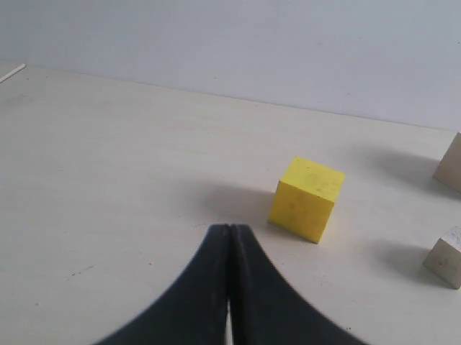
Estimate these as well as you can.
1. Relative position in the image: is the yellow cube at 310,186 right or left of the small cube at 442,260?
left
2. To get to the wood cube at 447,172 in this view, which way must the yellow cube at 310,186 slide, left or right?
right
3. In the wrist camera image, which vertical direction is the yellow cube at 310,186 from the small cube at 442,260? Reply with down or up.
up
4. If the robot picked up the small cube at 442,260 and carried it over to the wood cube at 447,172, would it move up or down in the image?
up
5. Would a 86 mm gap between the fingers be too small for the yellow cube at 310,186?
no
